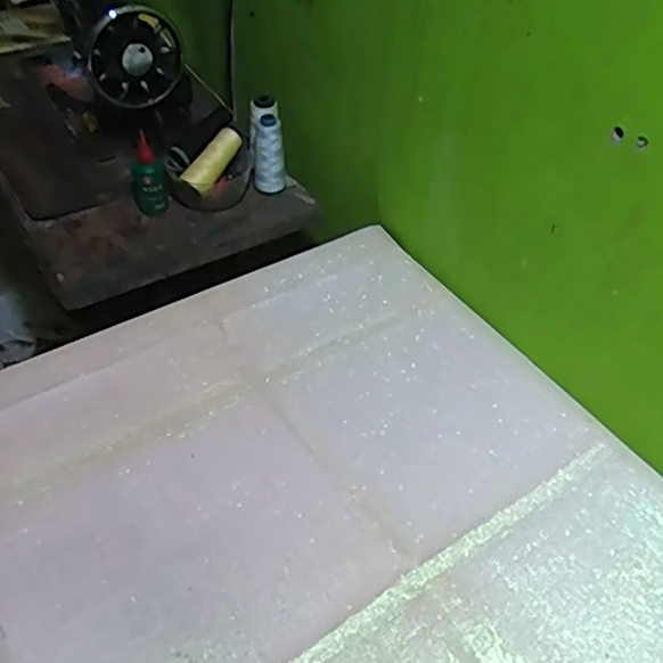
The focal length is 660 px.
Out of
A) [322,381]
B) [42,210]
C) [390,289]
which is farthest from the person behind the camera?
[42,210]

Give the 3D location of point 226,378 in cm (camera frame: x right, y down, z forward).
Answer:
(-11.9, 5.3, 74.4)

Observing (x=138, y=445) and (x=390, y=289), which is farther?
(x=390, y=289)

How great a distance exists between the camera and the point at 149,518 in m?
0.626

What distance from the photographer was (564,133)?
2.065 ft

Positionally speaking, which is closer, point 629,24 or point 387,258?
point 629,24

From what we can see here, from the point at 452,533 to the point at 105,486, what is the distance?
0.338m

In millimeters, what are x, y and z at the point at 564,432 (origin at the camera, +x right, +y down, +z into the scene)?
(249, 108, 704)

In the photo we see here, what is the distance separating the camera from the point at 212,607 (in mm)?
562

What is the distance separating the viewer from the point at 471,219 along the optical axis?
2.695 feet

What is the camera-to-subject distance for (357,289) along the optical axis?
836 millimetres

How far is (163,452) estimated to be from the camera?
2.228 ft

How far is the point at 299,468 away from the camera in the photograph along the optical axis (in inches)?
26.14

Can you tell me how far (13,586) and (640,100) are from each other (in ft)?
2.202

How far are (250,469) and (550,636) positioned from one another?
31.2 cm

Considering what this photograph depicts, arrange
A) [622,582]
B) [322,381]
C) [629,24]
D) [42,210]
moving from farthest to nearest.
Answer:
[42,210], [322,381], [622,582], [629,24]

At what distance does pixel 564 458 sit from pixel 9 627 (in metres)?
0.537

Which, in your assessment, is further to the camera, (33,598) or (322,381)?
(322,381)

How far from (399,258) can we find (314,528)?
16.02 inches

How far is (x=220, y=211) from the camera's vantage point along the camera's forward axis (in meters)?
0.964

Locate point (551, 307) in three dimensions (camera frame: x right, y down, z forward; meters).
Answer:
(0.241, -0.027, 0.721)

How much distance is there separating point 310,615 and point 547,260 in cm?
42.7

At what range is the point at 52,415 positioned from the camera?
69.6cm
